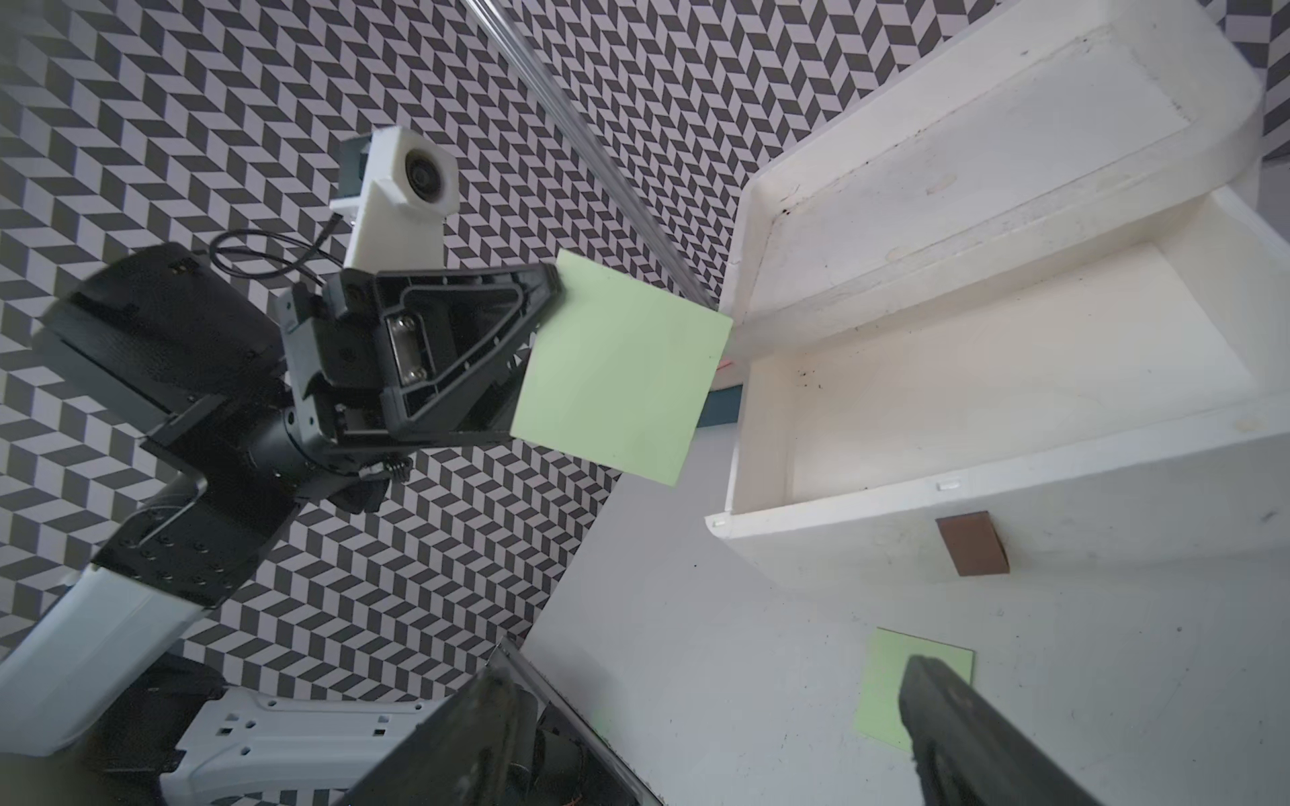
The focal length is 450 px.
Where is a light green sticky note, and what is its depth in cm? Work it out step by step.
Position in the image: (629, 345)
Opposite edges: (588, 458), (646, 284)
Span in pixels = √((646 − 588)² + (458 − 284)²) = 183 px
True span ≈ 7.3 cm
Depth = focal length × true span ÷ span in pixels = 450 × 7.3 ÷ 183 = 18.0 cm
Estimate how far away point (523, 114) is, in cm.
73.4
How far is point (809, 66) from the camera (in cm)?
55.3
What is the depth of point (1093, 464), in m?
0.156
